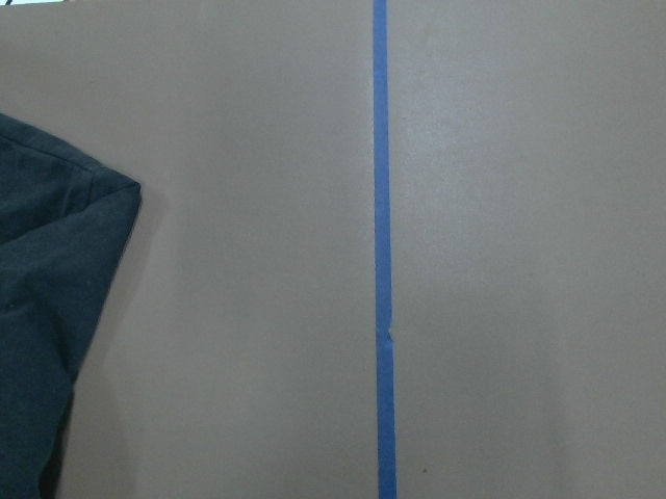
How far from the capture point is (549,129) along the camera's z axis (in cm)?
32.2

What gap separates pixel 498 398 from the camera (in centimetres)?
27.4

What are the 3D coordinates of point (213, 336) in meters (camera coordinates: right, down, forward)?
(-0.075, 0.055, 0.299)

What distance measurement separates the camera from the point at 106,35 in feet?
1.231

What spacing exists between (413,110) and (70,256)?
248mm

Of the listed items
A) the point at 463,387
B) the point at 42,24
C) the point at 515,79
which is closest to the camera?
the point at 463,387

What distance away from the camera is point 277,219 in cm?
31.8

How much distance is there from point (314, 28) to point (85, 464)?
1.084ft

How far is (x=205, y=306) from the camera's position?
0.305m

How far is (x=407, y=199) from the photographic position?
0.315m

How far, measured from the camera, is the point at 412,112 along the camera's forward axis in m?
0.334

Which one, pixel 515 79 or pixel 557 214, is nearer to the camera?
pixel 557 214

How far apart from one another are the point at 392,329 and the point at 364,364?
27 mm

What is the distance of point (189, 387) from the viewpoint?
0.291 m

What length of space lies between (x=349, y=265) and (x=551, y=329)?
0.126m

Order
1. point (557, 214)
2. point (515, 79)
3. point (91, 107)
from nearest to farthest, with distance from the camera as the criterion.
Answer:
point (557, 214) → point (515, 79) → point (91, 107)

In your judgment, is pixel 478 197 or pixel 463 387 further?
pixel 478 197

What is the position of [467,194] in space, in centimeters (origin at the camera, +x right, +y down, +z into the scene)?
(8.7, -3.4, 31.2)

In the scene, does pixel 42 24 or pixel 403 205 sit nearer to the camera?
pixel 403 205

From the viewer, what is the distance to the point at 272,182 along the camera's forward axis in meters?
0.327

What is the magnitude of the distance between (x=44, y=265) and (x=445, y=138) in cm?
27.4

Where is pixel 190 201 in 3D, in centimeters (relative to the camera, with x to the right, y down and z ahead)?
(-9.8, -3.2, 32.8)

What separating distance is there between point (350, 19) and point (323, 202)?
14.9 centimetres
